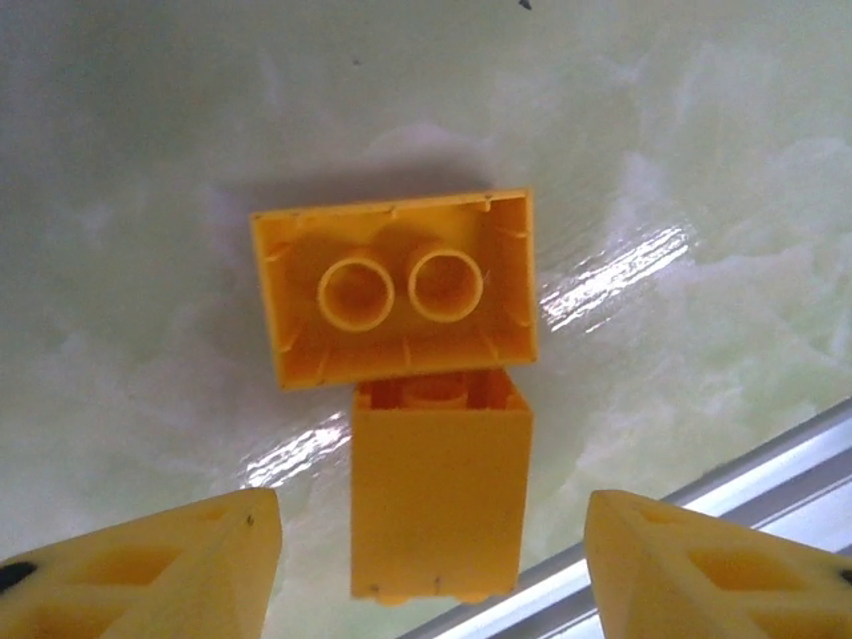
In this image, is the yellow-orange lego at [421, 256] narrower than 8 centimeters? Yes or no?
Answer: Yes
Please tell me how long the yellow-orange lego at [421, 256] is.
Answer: ~4.8 centimeters
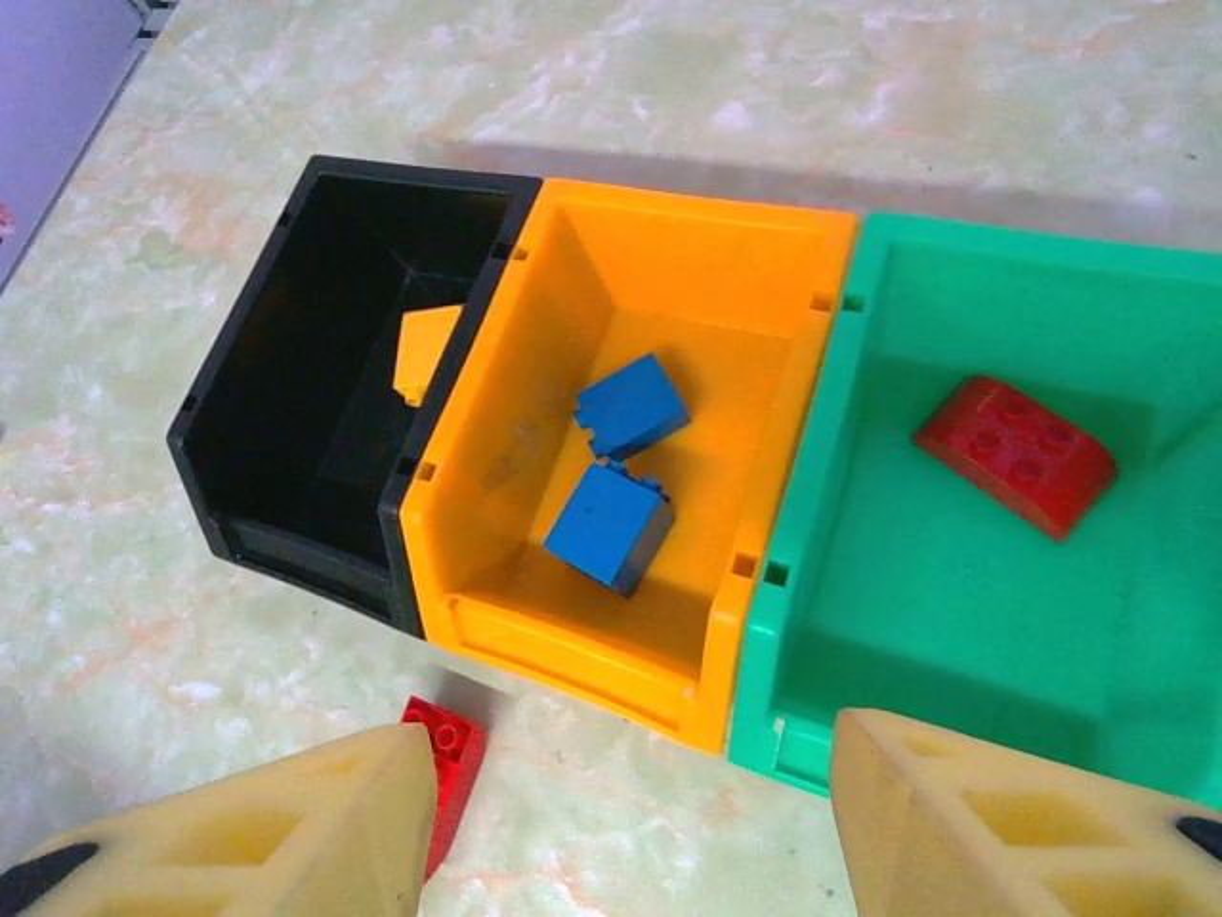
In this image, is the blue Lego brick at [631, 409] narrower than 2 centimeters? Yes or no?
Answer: No
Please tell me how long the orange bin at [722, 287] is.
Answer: ~18.0 centimeters
